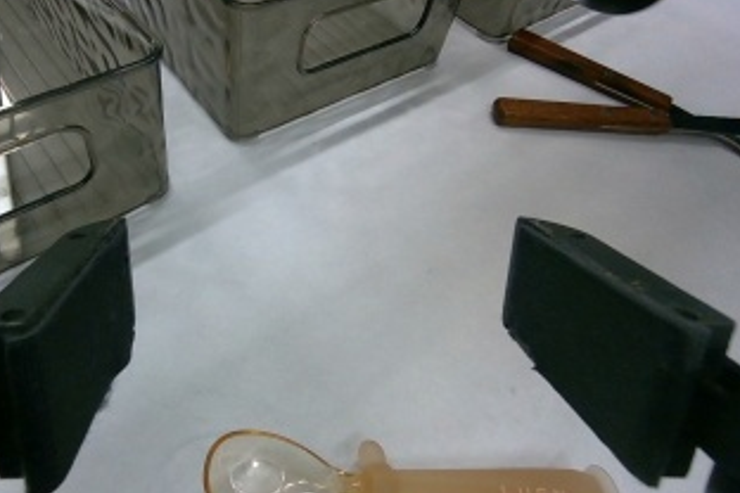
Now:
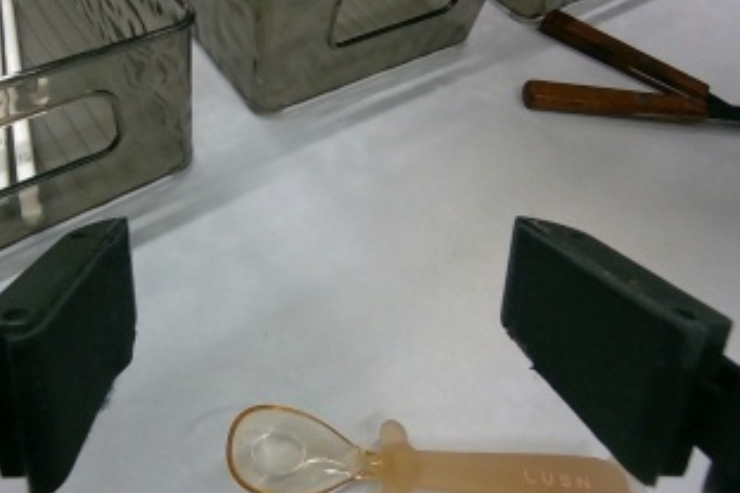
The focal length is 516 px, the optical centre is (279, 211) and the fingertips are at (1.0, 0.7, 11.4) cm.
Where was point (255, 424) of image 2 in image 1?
[232, 450]
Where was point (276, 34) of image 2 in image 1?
[247, 63]
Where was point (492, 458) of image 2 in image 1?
[470, 474]
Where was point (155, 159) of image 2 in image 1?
[132, 189]
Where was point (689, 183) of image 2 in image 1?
[657, 192]
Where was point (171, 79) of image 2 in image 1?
[145, 110]
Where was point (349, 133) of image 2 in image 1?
[324, 157]
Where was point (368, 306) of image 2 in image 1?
[346, 327]
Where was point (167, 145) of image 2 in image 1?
[144, 175]
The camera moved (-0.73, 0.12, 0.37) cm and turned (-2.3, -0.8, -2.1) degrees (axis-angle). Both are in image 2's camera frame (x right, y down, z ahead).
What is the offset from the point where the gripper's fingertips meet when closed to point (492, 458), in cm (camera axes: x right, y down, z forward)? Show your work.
Match in image 1: (470, 474)
Lens distortion: small
With the camera's turn undone = (470, 474) rotated by (2.3, 0.8, 2.1) degrees = (465, 456)
Shift in x = 465 − 492 = -27 px
Pixels from centre = 465 − 279 = 186 px
Depth = (focal length × move right − pixels from centre × move ahead) / shift = (516 × (-0.73) − 186 × 0.37) / (-27) = (-376.68 − 68.82) / (-27) = -445.5 / (-27) = 16.5 cm
Right of the camera = (x − centre x) × depth / focal length = (492 − 279) × 16.5 / 516 = 6.8 cm
Down from the camera = (y − centre y) × depth / focal length = (458 − 211) × 16.5 / 516 = 7.9 cm
From the fingertips = (right, down, depth) − fingertips = (6.8, 7.9, 16.5) − (1.0, 0.7, 11.4) = (5.8, 7.2, 5.1) cm
Between the fingers? no
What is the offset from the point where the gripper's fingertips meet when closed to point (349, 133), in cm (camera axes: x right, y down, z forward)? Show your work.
Match in image 1: (324, 157)
Lens distortion: small
With the camera's turn undone = (324, 157) rotated by (2.3, 0.8, 2.1) degrees = (334, 138)
Shift in x = 334 − 349 = -15 px
Pixels from centre = 334 − 279 = 55 px
Depth = (focal length × move right − pixels from centre × move ahead) / shift = (516 × (-0.73) − 55 × 0.37) / (-15) = (-376.68 − 20.35) / (-15) = -397.03 / (-15) = 26.5 cm
Right of the camera = (x − centre x) × depth / focal length = (349 − 279) × 26.5 / 516 = 3.6 cm
Down from the camera = (y − centre y) × depth / focal length = (133 − 211) × 26.5 / 516 = -4.0 cm
From the fingertips = (right, down, depth) − fingertips = (3.6, -4.0, 26.5) − (1.0, 0.7, 11.4) = (2.6, -4.7, 15.1) cm
Between the fingers? no
